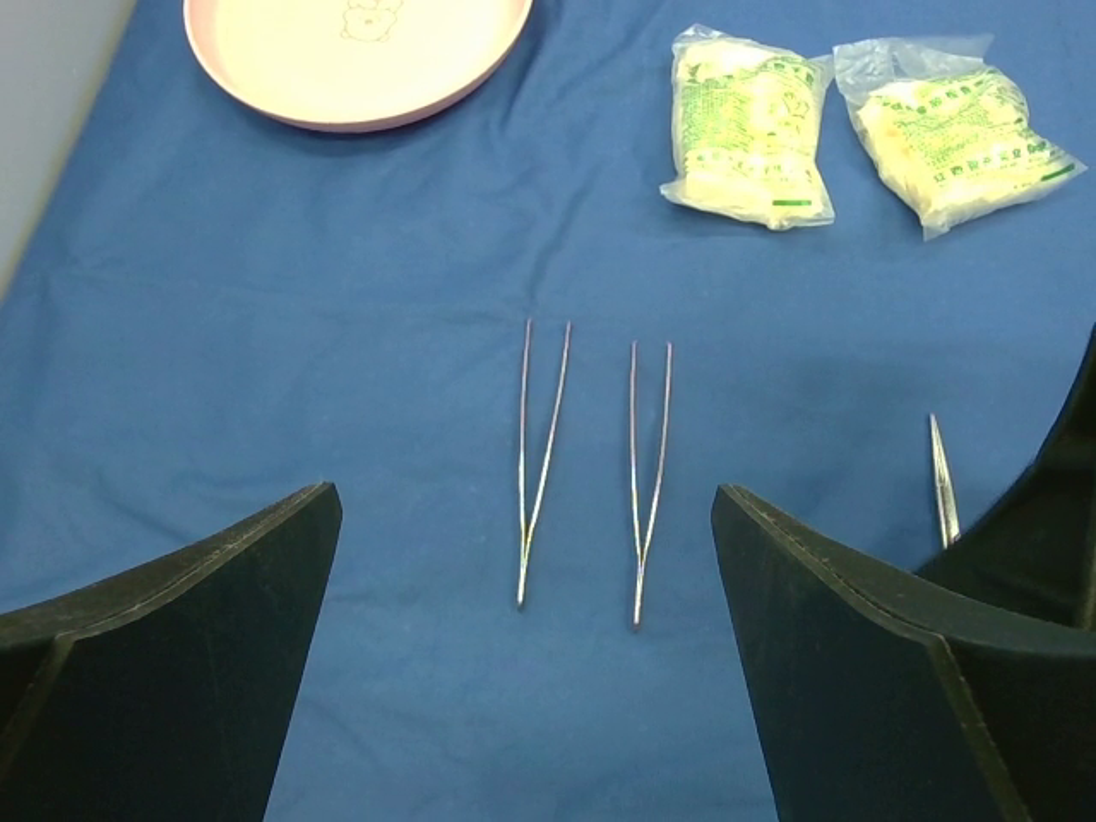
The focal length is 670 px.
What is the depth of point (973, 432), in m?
0.310
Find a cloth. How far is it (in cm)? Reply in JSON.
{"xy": [257, 309], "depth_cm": 34.2}
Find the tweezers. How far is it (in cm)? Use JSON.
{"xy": [526, 523], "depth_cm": 30.2}
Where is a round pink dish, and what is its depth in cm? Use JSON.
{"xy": [317, 64], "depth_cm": 39.5}
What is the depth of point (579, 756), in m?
0.272
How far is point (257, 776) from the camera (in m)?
0.110
